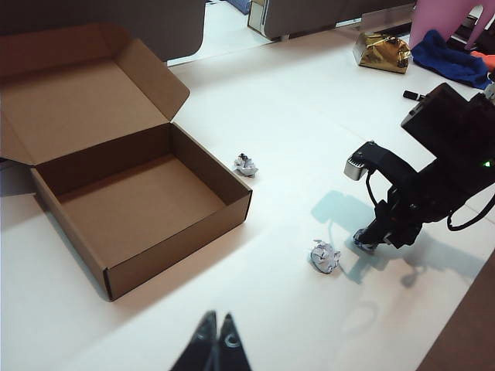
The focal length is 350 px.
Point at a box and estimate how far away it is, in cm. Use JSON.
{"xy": [134, 191], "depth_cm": 51.9}
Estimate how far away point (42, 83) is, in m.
0.54
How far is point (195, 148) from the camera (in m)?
0.53
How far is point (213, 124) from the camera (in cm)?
67.6
